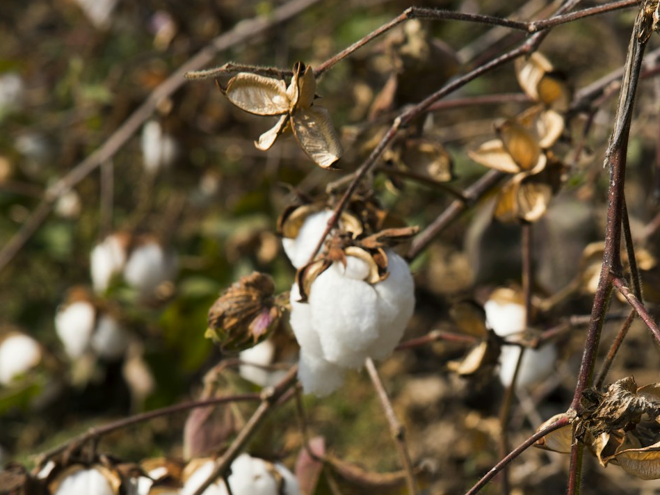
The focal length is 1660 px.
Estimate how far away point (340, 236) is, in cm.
75.8
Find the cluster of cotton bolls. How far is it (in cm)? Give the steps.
Pixel: (345, 308)
Opposite edges: (327, 212), (334, 390)
Apparent size = sqrt((334 - 327)^2 + (390 - 212)^2) = 178 px
Actual size: about 8.1 cm
Depth = focal length * actual size / apparent size = 1660 * 8.1 / 178 = 75.5 cm
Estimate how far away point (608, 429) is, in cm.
65.7
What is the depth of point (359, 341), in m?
0.751
